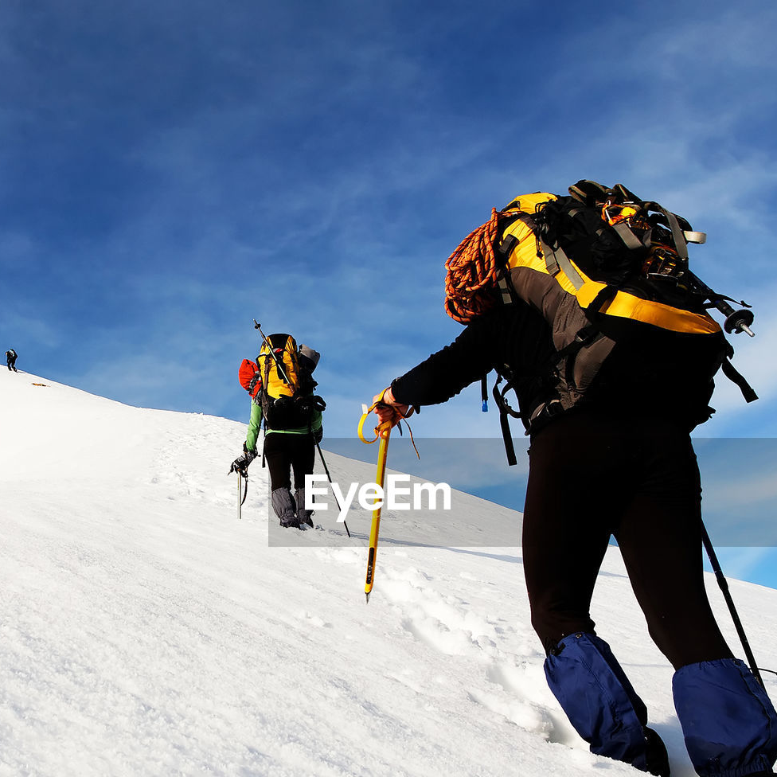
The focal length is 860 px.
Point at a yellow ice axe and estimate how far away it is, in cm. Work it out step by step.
Position in the image: (380, 483)
Endpoints: (366, 601), (376, 404)
Span in the image = √((376 - 366)² + (601 - 404)²) = 197 px
Real span ≈ 58.3 cm
Distance = focal length · real span / span in the image = 860 · 58.3 / 197 = 254.5 cm
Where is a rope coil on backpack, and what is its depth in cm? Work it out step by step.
Position in the image: (473, 273)
Endpoints: (459, 321), (493, 208)
Span in the image = √((493 - 459)² + (321 - 208)²) = 118 px
Real span ≈ 28.0 cm
Distance = focal length · real span / span in the image = 860 · 28.0 / 118 = 204.1 cm
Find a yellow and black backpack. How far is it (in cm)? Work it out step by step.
Position in the image: (595, 288)
Endpoints: (458, 248), (748, 331)
Span in the image = √((748 - 458)² + (331 - 248)²) = 302 px
Real span ≈ 64.8 cm
Distance = focal length · real span / span in the image = 860 · 64.8 / 302 = 184.5 cm
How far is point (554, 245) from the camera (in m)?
1.87
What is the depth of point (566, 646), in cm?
180.3
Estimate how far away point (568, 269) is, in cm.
183.1
